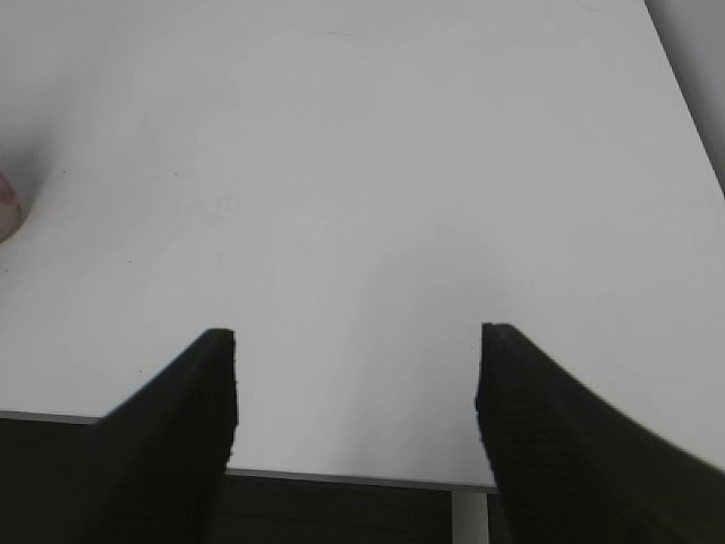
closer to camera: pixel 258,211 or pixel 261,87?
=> pixel 258,211
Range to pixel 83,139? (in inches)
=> roughly 19.8 inches
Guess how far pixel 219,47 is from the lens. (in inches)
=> roughly 22.9 inches
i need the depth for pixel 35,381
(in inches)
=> roughly 14.5 inches
